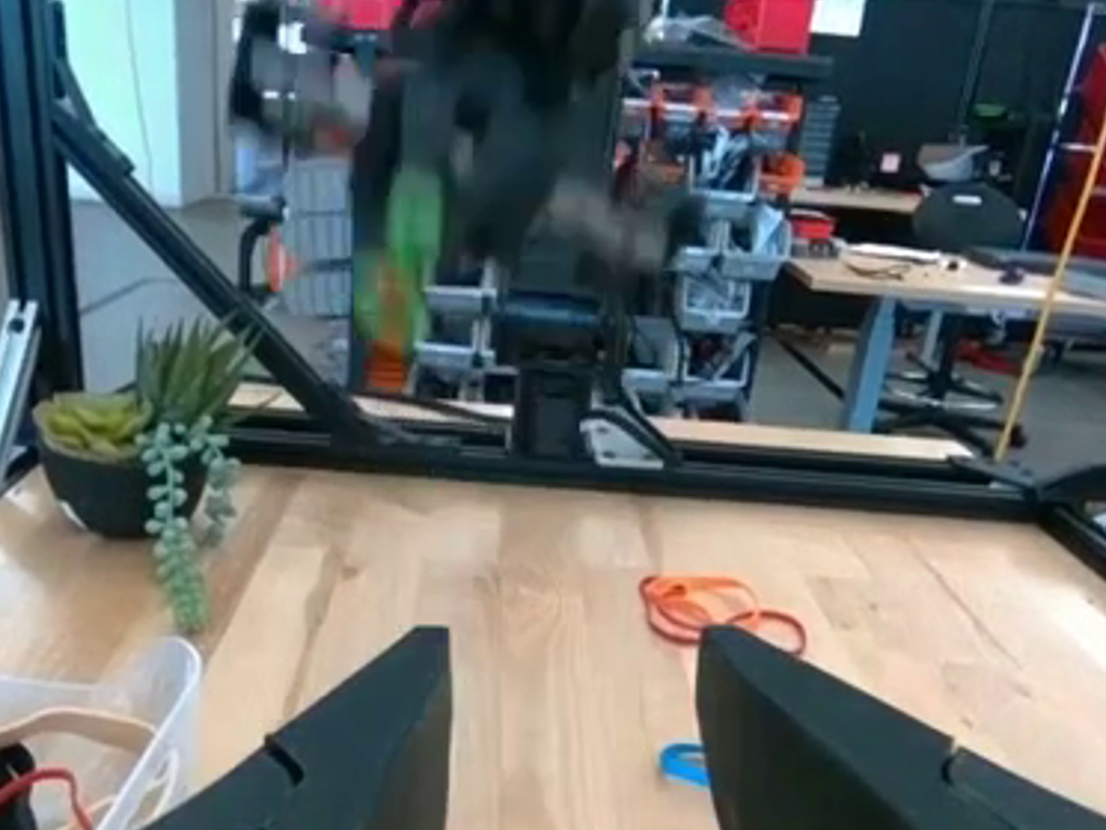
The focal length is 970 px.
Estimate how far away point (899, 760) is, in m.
0.072
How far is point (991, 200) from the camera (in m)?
2.981
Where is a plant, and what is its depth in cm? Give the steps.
Position in the image: (93, 423)
Edge pixels: (40, 426), (147, 426)
Size in pixels = 147 - 40 = 107 px
True size ≈ 5.8 cm
Depth = focal length × true size / size in pixels = 970 × 5.8 / 107 = 52.6 cm
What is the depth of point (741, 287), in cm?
212.8
